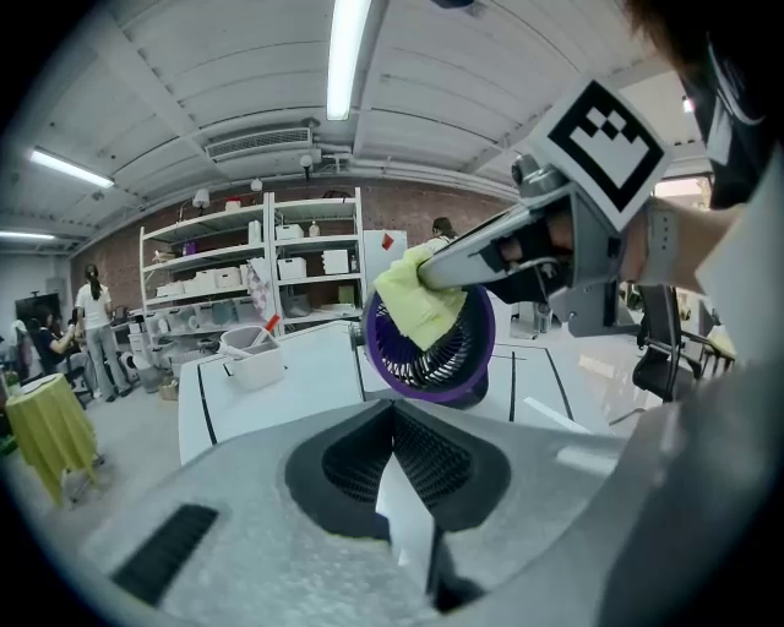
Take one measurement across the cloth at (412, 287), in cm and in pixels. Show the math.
Actual span ≈ 8.1 cm
Endpoints: (393, 262), (446, 331)
Span in pixels = √((446 - 393)² + (331 - 262)²) = 87 px
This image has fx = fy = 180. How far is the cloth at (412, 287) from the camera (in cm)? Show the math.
Distance = focal length · actual span / span in pixels = 180 · 8.1 / 87 = 16.8 cm
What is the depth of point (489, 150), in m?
2.123
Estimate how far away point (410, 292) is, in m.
0.167
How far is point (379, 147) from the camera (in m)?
2.190
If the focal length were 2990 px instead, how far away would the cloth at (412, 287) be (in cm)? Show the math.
Distance = focal length · actual span / span in pixels = 2990 · 8.1 / 87 = 278.4 cm
